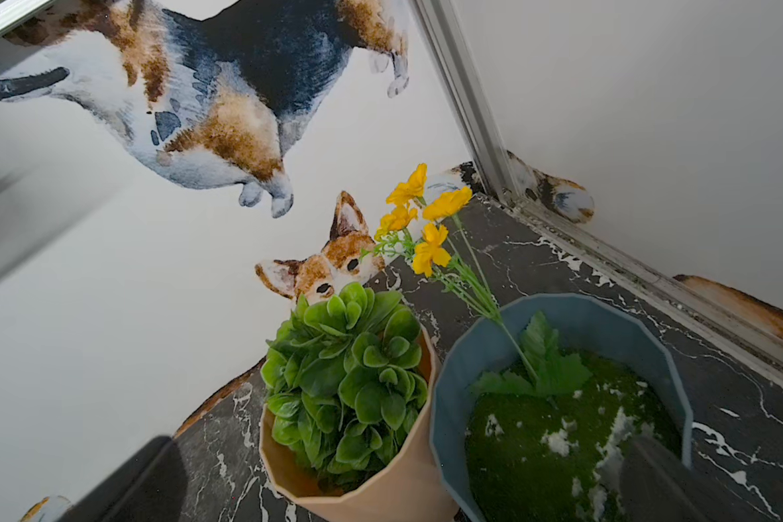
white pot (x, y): Not in the image.
